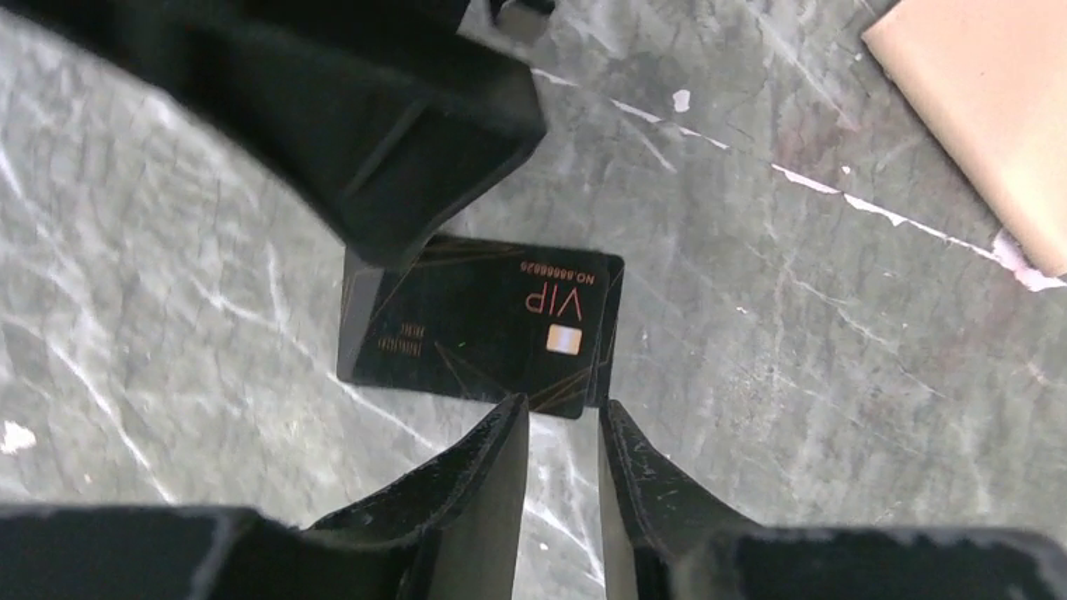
What would the black card near 476,328 measure tip to tip? -> About 89 millimeters.
Give your best guess for how wide the black card near 476,328 is. -> About 55 millimeters.
What distance is the black card near 476,328 from the camera at? -> About 208 millimeters.
Where along the depth axis is the tan card holder, counting from the camera? -> About 186 millimeters.
Let me check the distance from the tan card holder near 1041,80 to the black card near 476,328. -> About 196 millimeters.
